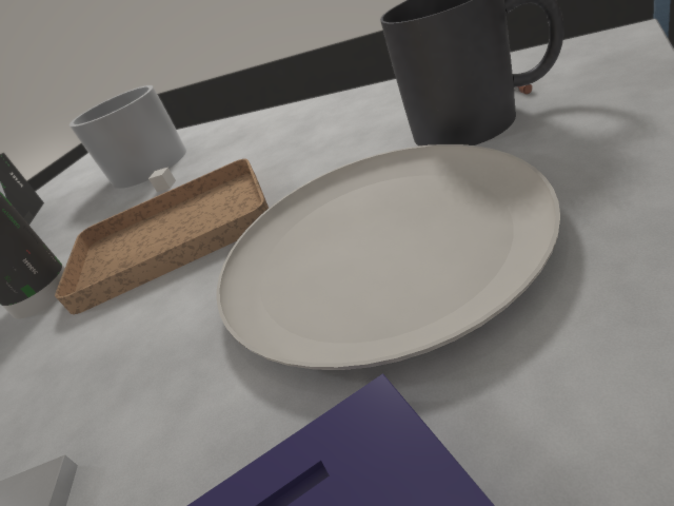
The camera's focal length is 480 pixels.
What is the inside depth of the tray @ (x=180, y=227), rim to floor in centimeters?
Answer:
1.5 cm
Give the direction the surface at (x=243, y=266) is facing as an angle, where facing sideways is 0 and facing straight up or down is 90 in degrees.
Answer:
69°
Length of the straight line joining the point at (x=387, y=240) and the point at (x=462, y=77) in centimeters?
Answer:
13.4 cm
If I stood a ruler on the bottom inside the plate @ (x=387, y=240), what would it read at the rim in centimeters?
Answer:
1.2 cm
